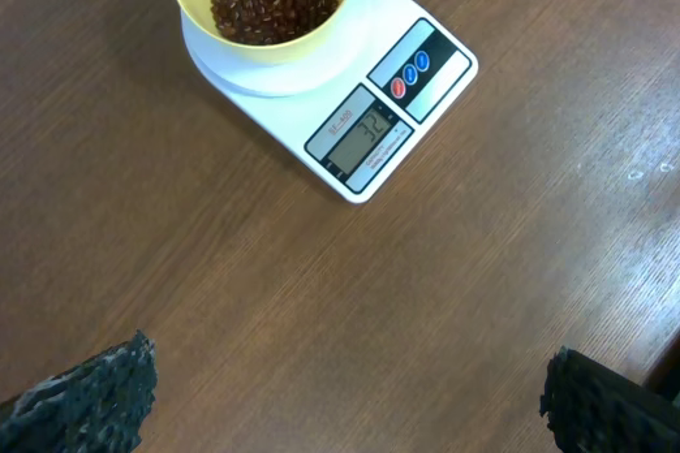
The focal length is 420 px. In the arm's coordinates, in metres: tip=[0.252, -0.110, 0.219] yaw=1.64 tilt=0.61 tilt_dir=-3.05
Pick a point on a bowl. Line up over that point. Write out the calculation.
Bowl: pixel (288, 55)
Where the gripper would land: (360, 309)
Gap right in the picture ≈ -0.049 m
Gap up in the picture ≈ 0.170 m
Picture right, in the arm's axes = (cos(yaw), sin(yaw)) = (cos(1.64), sin(1.64)) = (-0.069, 0.998)
Picture up, in the arm's axes = (-sin(yaw), cos(yaw)) = (-0.998, -0.069)
Move = gap right × picture right + gap up × picture up = -0.049 × (-0.069, 0.998) + 0.170 × (-0.998, -0.069) = (-0.166, -0.061) m
Goal = tip + move = (0.252, -0.110) + (-0.166, -0.061) = (0.086, -0.171) m
Length of the move = √((-0.166)² + (-0.061)²) = 0.177 m
Lined up already (within 0.02 m)? 0.177 ≥ 0.02, so no
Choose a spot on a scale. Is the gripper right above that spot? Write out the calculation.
Scale: pixel (349, 106)
Where the gripper would land: (360, 309)
Gap right in the picture ≈ -0.010 m
Gap up in the picture ≈ 0.152 m
Picture right, in the arm's axes = (cos(yaw), sin(yaw)) = (cos(1.64), sin(1.64)) = (-0.069, 0.998)
Picture up, in the arm's axes = (-sin(yaw), cos(yaw)) = (-0.998, -0.069)
Move = gap right × picture right + gap up × picture up = -0.010 × (-0.069, 0.998) + 0.152 × (-0.998, -0.069) = (-0.151, -0.020) m
Goal = tip + move = (0.252, -0.110) + (-0.151, -0.020) = (0.101, -0.130) m
Length of the move = √((-0.151)² + (-0.020)²) = 0.152 m
Lined up (within 0.02 m)? 0.152 ≥ 0.02, so no
